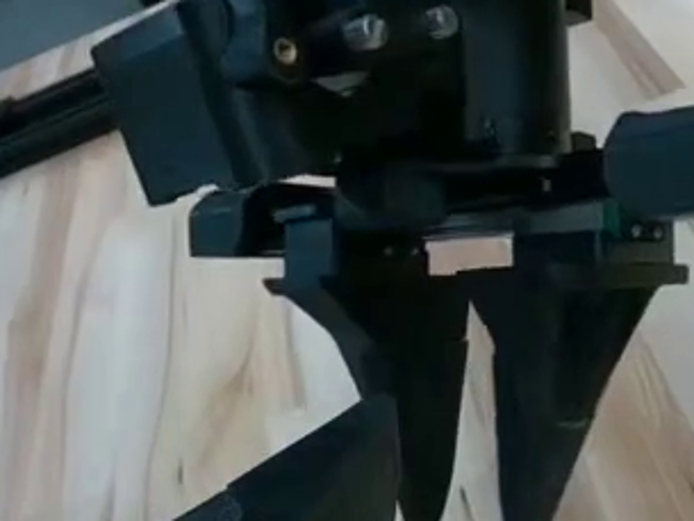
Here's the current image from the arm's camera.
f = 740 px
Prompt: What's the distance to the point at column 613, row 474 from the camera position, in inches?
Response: 10.4

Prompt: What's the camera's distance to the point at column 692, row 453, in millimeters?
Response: 255

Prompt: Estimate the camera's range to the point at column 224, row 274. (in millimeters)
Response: 441

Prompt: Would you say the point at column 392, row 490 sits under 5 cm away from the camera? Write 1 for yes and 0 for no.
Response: 0

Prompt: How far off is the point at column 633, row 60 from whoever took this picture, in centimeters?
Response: 41.8

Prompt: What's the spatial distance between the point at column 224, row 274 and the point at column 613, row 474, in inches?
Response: 10.0

